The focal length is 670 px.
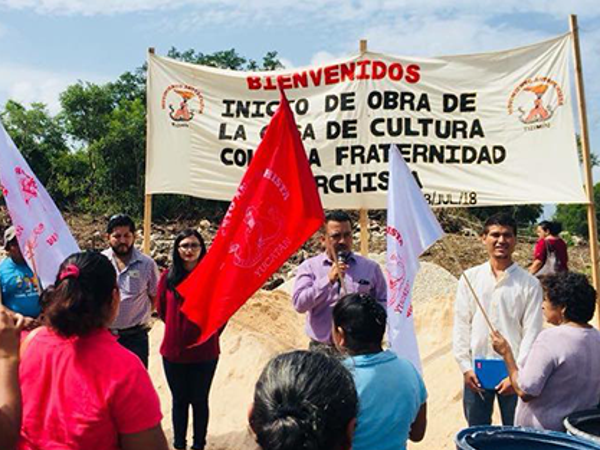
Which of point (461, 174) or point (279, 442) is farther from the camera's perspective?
point (461, 174)

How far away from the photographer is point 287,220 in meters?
4.09

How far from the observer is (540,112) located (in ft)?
19.5

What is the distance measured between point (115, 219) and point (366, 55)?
282 centimetres

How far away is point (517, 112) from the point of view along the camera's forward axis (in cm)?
603

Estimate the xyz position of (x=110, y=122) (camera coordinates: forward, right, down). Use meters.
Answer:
(23.29, -6.71, -3.61)

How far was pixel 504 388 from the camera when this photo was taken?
4.09m

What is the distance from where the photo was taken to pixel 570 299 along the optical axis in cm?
348

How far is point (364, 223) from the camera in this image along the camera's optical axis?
635 cm

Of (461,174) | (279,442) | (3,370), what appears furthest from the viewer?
(461,174)

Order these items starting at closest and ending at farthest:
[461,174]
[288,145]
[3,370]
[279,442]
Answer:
1. [279,442]
2. [3,370]
3. [288,145]
4. [461,174]

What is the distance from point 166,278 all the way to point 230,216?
1366 millimetres

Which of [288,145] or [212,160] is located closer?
[288,145]

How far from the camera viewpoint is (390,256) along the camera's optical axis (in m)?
4.13

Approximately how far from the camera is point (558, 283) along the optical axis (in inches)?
140

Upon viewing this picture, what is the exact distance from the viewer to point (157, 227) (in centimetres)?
1911

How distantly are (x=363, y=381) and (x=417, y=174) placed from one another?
12.7 feet

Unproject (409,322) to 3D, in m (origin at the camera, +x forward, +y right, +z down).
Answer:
(4.00, 0.64, 0.58)

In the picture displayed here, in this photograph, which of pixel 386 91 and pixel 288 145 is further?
pixel 386 91

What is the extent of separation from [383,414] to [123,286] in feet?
10.5

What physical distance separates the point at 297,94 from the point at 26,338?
4.52 m

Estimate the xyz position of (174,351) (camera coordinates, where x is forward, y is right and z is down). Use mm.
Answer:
(4943, -933, 943)

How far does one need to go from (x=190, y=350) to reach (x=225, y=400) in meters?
2.24
